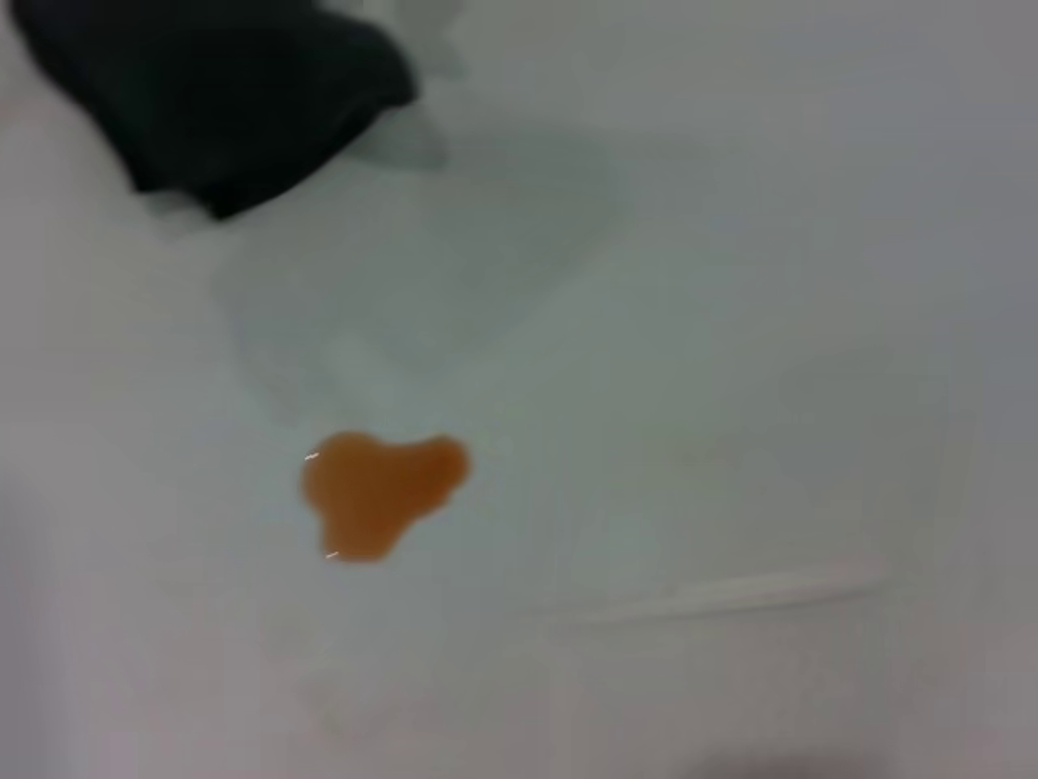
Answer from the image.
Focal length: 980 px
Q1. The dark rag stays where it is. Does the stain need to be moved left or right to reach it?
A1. left

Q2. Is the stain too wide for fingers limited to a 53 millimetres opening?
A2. no

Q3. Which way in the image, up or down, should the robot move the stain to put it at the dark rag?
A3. up

